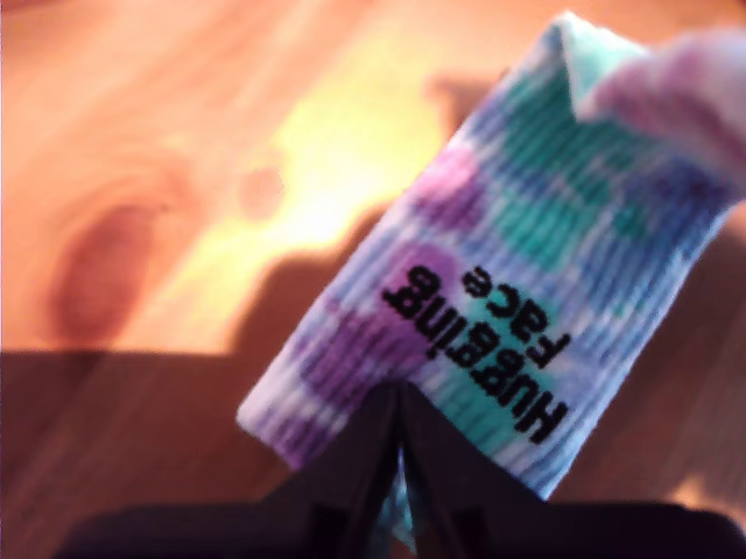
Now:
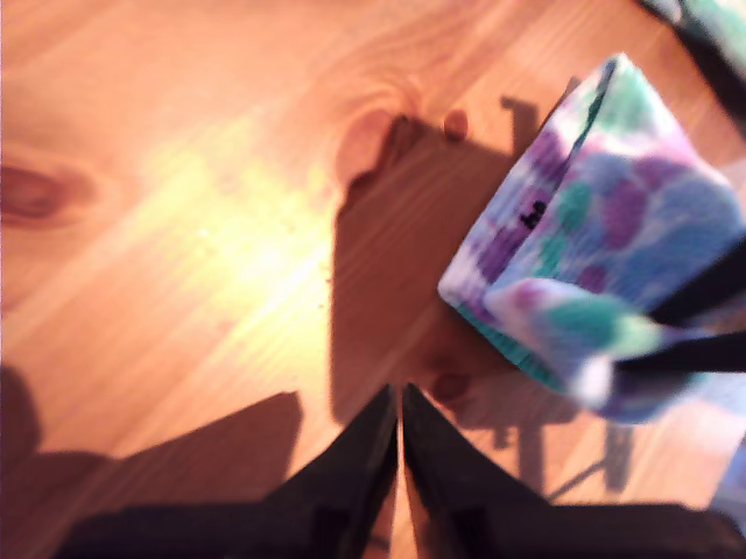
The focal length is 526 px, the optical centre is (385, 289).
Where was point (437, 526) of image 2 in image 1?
on the gripper
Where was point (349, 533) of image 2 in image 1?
on the gripper
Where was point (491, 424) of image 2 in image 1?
out of view
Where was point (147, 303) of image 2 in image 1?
out of view
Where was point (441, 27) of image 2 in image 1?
[211, 49]
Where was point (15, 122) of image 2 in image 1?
out of view
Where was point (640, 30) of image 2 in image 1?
out of view
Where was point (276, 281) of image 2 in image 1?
out of view
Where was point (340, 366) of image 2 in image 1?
out of view
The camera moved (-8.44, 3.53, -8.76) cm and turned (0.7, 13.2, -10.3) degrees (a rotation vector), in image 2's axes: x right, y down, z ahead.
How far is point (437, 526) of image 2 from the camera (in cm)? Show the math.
Match in image 1: it moves with the camera, so can't triangulate
Depth ≈ 8.5 cm
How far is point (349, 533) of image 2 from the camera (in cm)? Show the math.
Match in image 1: it moves with the camera, so can't triangulate
Depth ≈ 7.4 cm
